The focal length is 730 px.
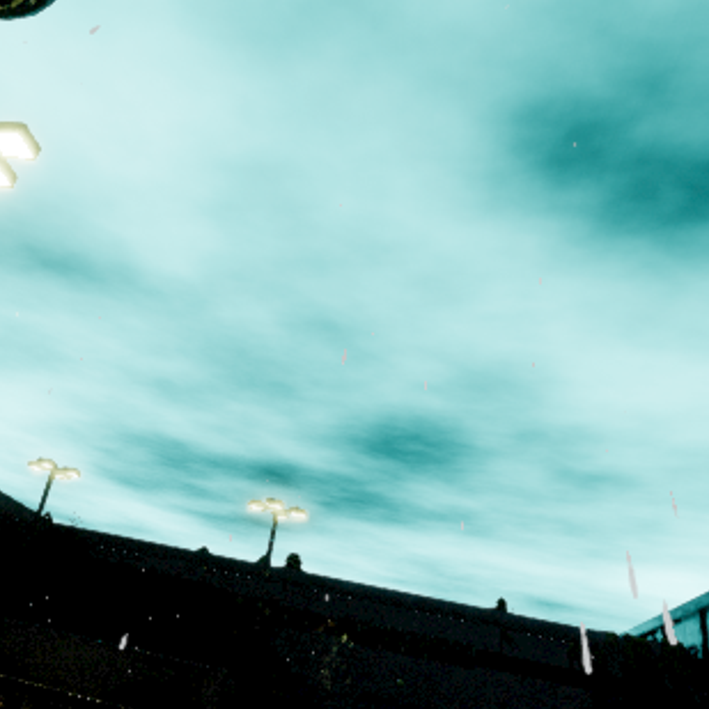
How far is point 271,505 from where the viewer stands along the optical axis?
32129mm

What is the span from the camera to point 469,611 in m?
53.8

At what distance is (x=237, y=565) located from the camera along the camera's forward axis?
55.4 m

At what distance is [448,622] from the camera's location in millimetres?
53730
